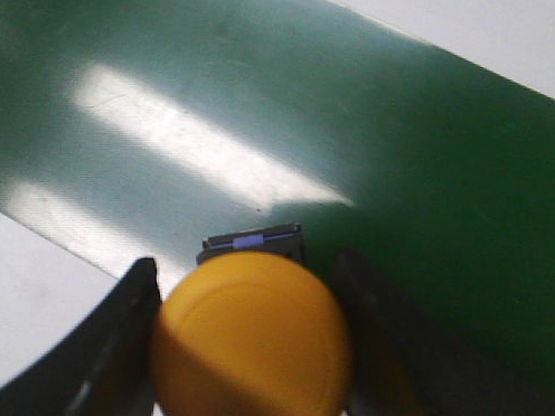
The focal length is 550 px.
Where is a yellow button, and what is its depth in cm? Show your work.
Pixel: (251, 350)
Edges: (152, 339), (348, 339)
Size in pixels = 348 - 152 = 196 px
Physical size ≈ 3.4 cm
Distance = focal length * physical size / size in pixels = 550 * 3.4 / 196 = 9.5 cm
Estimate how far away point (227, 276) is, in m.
0.099
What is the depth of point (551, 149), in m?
0.206
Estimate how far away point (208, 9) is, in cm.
23.2
